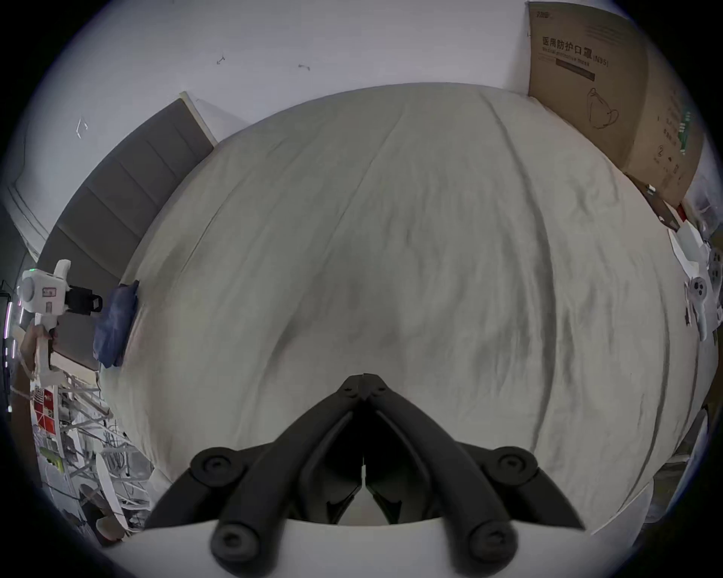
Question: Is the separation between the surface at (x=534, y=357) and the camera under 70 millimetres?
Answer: nope

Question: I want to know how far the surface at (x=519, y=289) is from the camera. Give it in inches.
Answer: Looks like 5.9 inches.

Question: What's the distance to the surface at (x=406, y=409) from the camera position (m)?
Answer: That's 0.071 metres.

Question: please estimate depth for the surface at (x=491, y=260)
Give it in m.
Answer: The depth is 0.166 metres.

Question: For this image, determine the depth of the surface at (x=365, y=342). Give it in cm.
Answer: It's roughly 16.0 centimetres from the lens.

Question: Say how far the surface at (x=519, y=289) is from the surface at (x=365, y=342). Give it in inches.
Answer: Around 5.4 inches, point to point.

